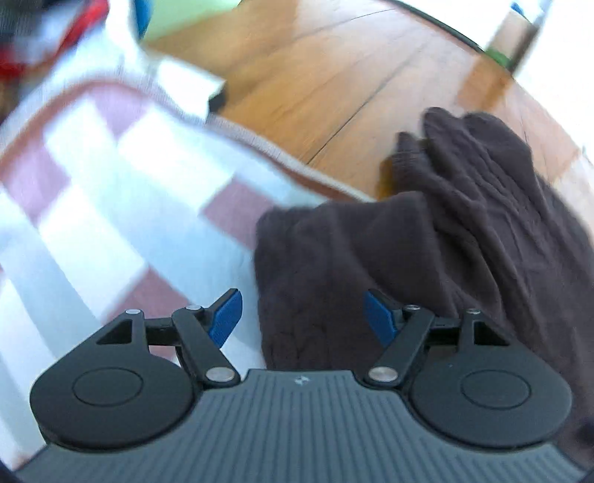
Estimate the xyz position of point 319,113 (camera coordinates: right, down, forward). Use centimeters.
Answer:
(2.2, -16.4, 32.3)

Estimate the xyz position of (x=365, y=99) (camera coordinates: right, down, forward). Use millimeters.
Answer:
(94, -211, 361)

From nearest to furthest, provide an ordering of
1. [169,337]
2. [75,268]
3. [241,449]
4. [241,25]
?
[241,449] < [169,337] < [75,268] < [241,25]

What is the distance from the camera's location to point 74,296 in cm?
17.2

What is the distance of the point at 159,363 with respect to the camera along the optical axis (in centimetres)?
6.2

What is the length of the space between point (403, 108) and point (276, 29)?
11.83 inches

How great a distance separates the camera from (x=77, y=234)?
0.628 feet

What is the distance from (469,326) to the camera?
0.08 meters

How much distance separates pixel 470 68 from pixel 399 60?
0.36 m

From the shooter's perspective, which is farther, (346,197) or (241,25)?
(241,25)

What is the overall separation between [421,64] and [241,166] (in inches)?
20.21

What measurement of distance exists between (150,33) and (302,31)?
0.30 metres

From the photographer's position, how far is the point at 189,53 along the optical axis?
0.34 meters

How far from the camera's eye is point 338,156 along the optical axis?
29.6cm

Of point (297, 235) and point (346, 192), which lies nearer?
point (297, 235)

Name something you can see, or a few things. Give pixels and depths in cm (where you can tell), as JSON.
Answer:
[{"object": "dark brown garment", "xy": [426, 253]}, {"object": "wooden floor", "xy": [334, 81], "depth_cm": 36.5}, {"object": "white box", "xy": [189, 86]}]

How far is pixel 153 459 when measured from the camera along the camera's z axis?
1.35 inches

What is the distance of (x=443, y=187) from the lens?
24.8cm
